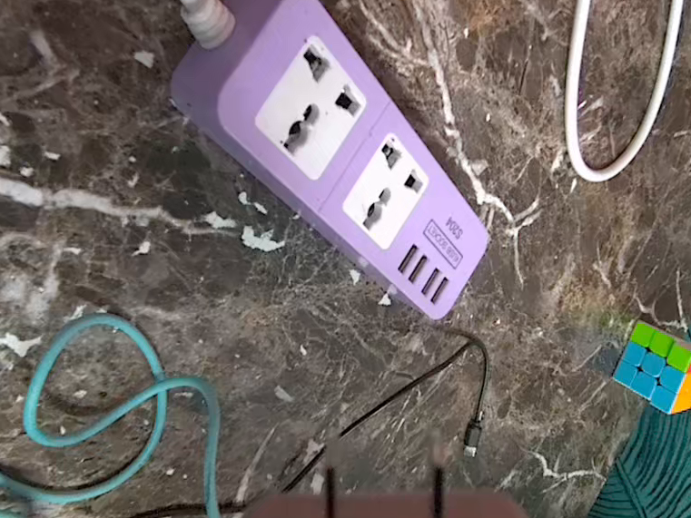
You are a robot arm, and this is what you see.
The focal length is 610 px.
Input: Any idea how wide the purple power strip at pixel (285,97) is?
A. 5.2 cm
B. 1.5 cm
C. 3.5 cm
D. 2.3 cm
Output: A
